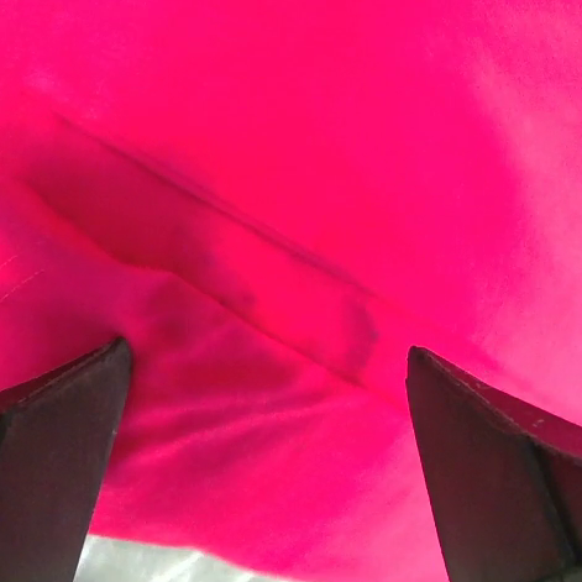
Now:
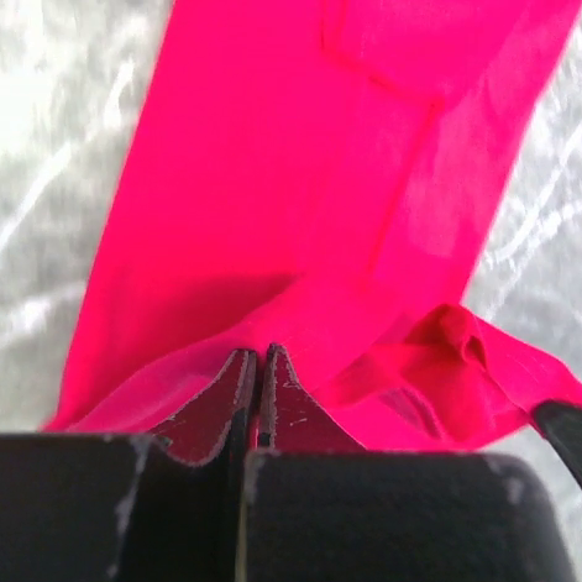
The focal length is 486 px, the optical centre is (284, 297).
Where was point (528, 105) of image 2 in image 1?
out of view
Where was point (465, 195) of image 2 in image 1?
out of view
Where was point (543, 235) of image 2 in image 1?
out of view
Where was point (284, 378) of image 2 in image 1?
on the gripper
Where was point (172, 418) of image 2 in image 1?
on the gripper
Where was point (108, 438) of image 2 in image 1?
on the gripper
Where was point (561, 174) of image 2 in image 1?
out of view
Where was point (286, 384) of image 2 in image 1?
on the gripper
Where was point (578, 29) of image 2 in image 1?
out of view
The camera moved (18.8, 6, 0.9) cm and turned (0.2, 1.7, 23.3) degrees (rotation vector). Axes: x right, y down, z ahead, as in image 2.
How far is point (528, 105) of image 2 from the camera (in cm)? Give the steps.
Match in image 1: out of view, so can't triangulate
Estimated depth ≈ 33.7 cm
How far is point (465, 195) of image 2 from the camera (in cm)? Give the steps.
Match in image 1: out of view, so can't triangulate
Estimated depth ≈ 32.9 cm
